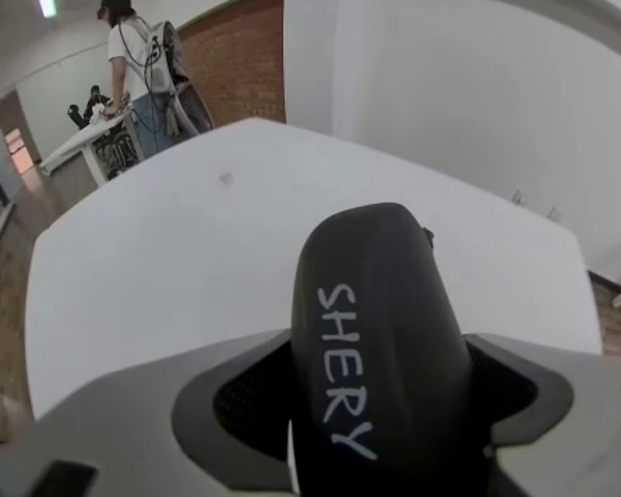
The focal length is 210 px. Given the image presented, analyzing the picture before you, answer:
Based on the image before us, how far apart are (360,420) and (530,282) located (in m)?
0.228

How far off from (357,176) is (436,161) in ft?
3.313

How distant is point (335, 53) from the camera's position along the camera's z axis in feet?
2.595

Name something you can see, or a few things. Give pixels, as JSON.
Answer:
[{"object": "black glasses case", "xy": [374, 342]}]

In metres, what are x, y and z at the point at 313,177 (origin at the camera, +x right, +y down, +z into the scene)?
(0.002, -0.101, 0.297)

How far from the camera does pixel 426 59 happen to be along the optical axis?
2.216 ft

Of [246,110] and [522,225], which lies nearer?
[522,225]

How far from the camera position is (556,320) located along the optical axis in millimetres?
113

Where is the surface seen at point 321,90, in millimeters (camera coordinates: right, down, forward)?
(18, -843, 967)

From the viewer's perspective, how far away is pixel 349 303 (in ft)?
0.309

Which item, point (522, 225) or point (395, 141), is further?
point (395, 141)

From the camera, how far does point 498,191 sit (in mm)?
841

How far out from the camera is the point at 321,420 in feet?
0.257

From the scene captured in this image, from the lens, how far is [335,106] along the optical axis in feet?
3.268

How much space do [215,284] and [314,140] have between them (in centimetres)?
33.8

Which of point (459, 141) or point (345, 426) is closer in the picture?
point (345, 426)

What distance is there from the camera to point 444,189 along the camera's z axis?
27.1 centimetres

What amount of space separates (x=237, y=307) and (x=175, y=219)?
0.150 meters
